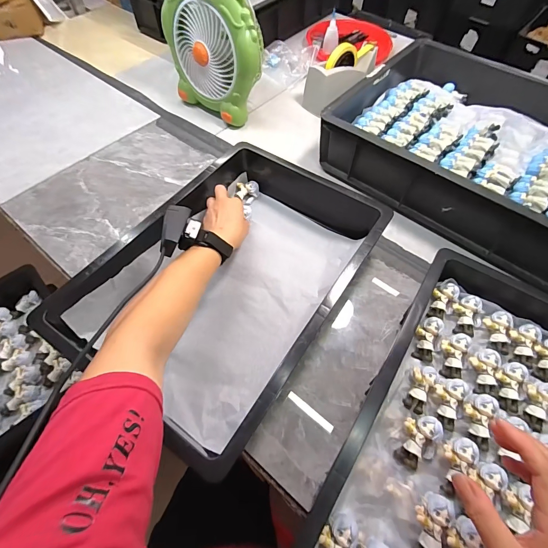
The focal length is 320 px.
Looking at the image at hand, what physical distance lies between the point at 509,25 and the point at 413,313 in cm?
172.5

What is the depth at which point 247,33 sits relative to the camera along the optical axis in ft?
1.90

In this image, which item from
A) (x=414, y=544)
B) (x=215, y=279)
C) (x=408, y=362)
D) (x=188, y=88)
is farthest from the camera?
(x=188, y=88)

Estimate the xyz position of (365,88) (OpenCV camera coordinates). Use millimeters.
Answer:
(184, -374, 635)

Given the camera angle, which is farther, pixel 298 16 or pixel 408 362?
pixel 298 16

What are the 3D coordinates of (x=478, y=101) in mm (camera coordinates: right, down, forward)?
(445, -375, 686)

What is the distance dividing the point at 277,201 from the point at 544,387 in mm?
485

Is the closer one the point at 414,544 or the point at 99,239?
the point at 414,544

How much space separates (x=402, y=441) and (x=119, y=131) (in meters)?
0.80

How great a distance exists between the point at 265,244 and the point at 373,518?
0.40 metres

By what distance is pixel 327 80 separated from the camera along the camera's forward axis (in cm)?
69.0

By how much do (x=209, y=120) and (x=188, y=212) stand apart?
0.44 meters

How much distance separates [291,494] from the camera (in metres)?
0.37

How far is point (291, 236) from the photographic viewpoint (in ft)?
1.85

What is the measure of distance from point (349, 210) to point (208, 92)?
1.412 feet

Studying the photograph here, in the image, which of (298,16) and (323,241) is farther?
(298,16)

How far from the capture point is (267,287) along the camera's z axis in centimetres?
51.0

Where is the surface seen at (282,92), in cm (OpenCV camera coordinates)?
(2.2, -46.1, 80.2)

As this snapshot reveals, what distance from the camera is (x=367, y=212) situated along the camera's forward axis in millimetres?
562

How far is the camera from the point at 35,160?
0.66m

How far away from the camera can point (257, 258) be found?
537mm

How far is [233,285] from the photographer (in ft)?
1.68

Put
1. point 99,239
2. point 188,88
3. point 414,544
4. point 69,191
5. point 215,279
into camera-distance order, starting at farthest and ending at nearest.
point 188,88, point 69,191, point 99,239, point 215,279, point 414,544
